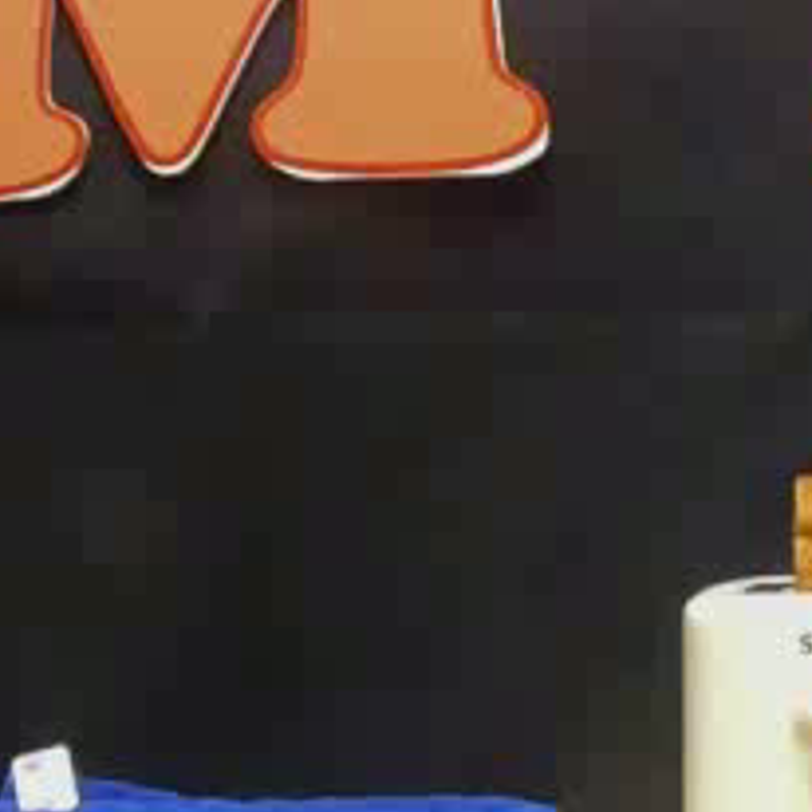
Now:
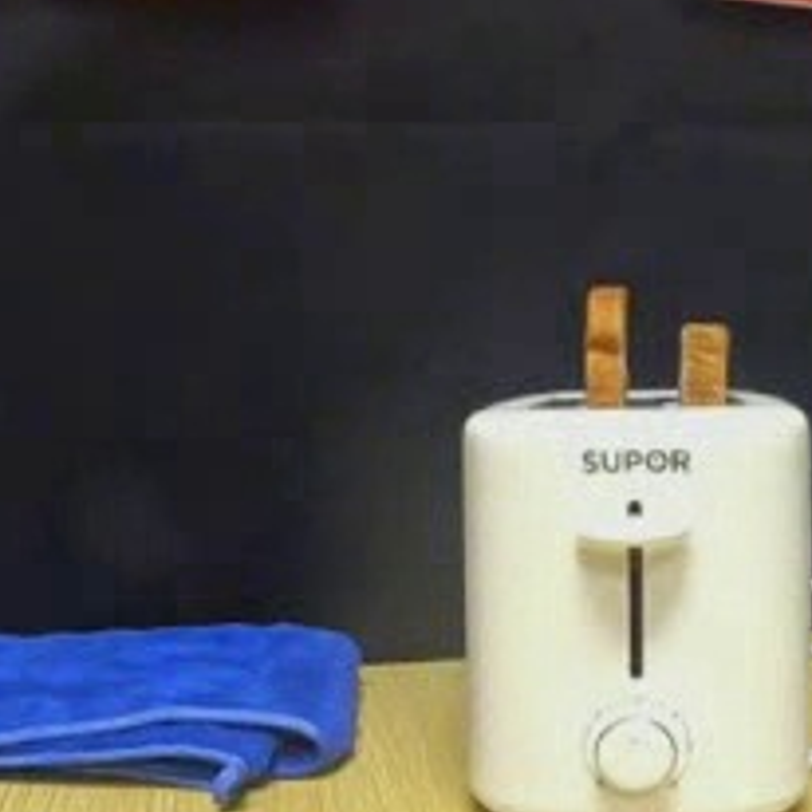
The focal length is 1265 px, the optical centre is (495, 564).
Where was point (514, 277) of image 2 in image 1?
[717, 466]
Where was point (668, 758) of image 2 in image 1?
out of view
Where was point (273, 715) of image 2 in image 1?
out of view
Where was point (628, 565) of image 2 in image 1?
out of view
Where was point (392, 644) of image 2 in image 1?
out of view
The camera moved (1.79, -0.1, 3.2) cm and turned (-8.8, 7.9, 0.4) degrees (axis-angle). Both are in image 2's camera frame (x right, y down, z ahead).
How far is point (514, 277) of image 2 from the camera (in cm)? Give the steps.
Same point in image 1: (717, 466)
Lens distortion: too large to triangulate
Depth ≈ 64.8 cm
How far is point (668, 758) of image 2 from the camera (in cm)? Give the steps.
Same point in image 1: out of view, so can't triangulate
Depth ≈ 42.2 cm
